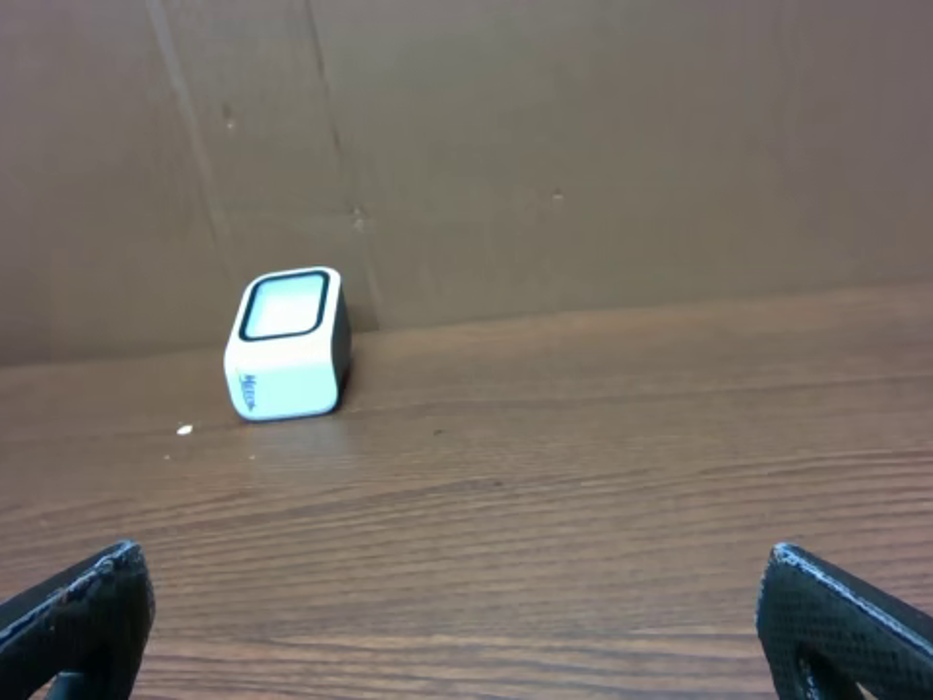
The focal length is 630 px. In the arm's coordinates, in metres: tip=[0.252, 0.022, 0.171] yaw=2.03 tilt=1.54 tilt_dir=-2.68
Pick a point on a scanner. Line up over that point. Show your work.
Scanner: pixel (286, 345)
Spot straight below the gripper: below the image
Offset right in the image ≈ -0.154 m
Offset up in the image ≈ 0.383 m
Image right, in the arm's axes = (cos(yaw), sin(yaw)) = (cos(2.03), sin(2.03)) = (-0.443, 0.896)
Image up, in the arm's axes = (-sin(yaw), cos(yaw)) = (-0.896, -0.443)
Move = offset right × image right + offset up × image up = -0.154 × (-0.443, 0.896) + 0.383 × (-0.896, -0.443) = (-0.275, -0.308) m
Target = tip + move = (0.252, 0.022) + (-0.275, -0.308) = (-0.023, -0.286) m
Length of the move = √((-0.275)² + (-0.308)²) = 0.413 m
Lined up to begin with (within 0.02 m)? 0.413 ≥ 0.02, so no
